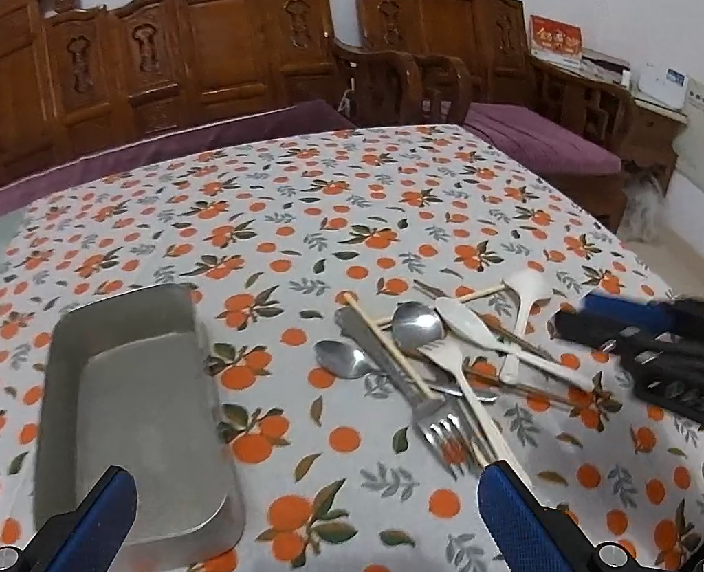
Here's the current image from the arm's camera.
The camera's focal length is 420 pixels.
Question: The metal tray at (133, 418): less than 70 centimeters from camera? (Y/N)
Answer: Y

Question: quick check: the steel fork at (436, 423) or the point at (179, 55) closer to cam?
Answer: steel fork at (436, 423)

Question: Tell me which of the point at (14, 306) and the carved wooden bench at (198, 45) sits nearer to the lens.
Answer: point at (14, 306)

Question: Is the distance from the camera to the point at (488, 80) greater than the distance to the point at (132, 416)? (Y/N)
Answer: Y

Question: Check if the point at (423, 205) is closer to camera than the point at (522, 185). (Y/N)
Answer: Y

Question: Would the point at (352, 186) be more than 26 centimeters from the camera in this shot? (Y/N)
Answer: Y

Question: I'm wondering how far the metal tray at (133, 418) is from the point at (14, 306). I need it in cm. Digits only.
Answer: 26.7

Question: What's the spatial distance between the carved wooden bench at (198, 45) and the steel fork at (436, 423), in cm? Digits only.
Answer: 131.8

